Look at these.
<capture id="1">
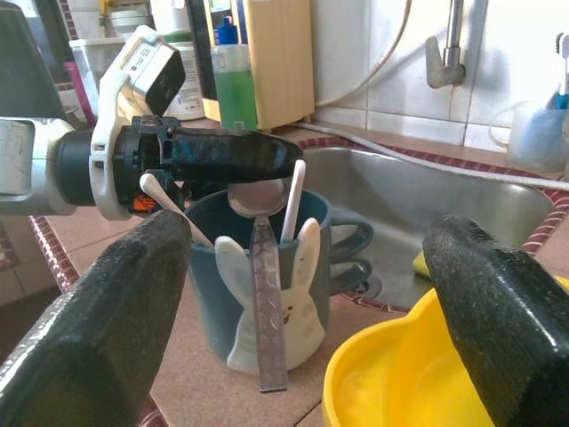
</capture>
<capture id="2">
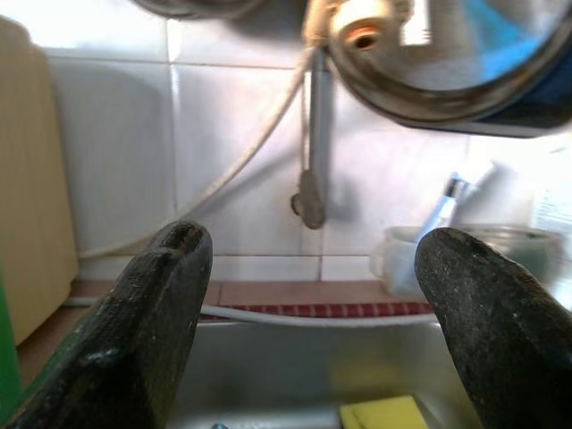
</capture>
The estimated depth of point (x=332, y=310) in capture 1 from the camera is two hundred sixty-one millimetres.
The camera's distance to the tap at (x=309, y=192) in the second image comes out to three hundred ninety-five millimetres.
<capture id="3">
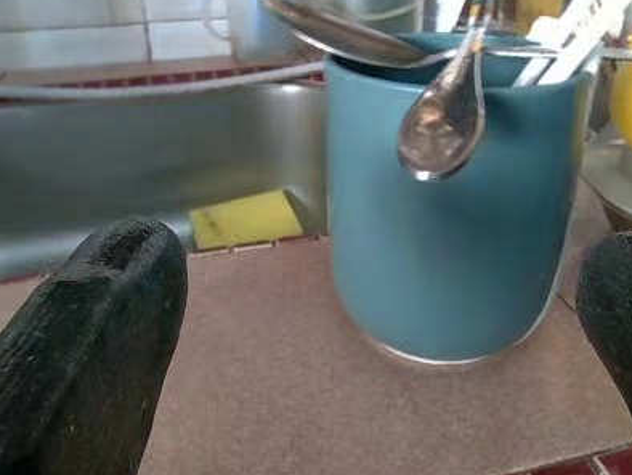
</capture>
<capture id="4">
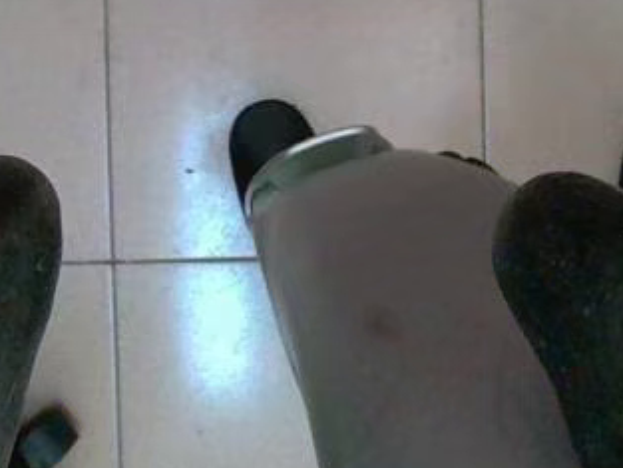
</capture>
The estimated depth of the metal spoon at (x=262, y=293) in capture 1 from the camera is one hundred twenty-seven millimetres.
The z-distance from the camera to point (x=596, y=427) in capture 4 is eighty-seven millimetres.
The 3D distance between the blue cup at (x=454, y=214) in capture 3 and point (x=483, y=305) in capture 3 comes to thirty-six millimetres.
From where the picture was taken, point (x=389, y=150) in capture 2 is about four hundred sixty-seven millimetres away.
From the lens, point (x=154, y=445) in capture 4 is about six hundred fifty-two millimetres away.
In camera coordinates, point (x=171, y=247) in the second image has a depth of eighty-one millimetres.
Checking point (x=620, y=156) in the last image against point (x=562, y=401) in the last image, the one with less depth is point (x=562, y=401) in the last image.
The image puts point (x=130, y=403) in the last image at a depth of six hundred forty-six millimetres.
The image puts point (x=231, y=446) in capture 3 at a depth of one hundred ninety millimetres.
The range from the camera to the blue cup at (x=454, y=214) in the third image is one hundred eighty-two millimetres.
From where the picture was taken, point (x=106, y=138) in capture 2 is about four hundred twenty-nine millimetres away.
